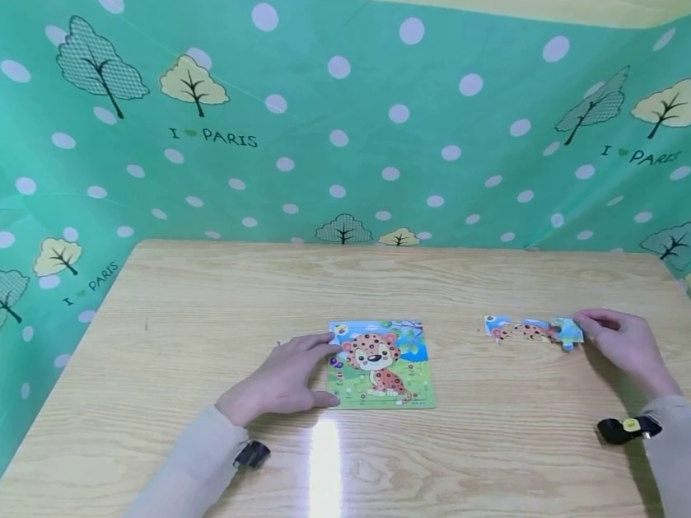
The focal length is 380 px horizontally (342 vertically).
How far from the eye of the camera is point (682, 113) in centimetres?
49.2

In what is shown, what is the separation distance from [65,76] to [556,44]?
57.1cm

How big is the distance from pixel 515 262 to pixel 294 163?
451 mm

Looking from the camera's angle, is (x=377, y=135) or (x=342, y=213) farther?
(x=342, y=213)

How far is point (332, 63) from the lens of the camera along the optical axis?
17.65 inches

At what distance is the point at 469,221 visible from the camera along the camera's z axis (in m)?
0.668

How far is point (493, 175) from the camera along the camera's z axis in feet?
1.870

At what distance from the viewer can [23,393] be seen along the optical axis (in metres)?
0.558

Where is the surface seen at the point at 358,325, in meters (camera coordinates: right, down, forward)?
(0.021, 0.117, 0.606)

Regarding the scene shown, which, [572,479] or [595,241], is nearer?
[572,479]

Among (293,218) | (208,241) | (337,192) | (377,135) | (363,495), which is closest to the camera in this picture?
(363,495)

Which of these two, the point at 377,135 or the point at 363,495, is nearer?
the point at 363,495

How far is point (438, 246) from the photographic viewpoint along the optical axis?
0.733 meters

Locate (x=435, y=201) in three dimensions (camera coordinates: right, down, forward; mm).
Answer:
(145, -102, 616)

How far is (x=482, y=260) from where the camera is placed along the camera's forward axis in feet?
2.359

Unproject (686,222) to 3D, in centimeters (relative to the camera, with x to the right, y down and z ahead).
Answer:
(59.4, -7.1, 66.3)

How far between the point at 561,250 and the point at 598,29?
17.06 inches

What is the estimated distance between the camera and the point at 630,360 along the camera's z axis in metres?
0.502

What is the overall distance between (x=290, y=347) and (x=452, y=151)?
37.4 cm

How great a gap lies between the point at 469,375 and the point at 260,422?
0.299 metres

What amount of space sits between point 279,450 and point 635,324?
51.4cm

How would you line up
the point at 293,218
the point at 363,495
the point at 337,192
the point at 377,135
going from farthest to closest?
the point at 293,218
the point at 337,192
the point at 377,135
the point at 363,495

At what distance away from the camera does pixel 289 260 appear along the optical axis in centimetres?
71.1
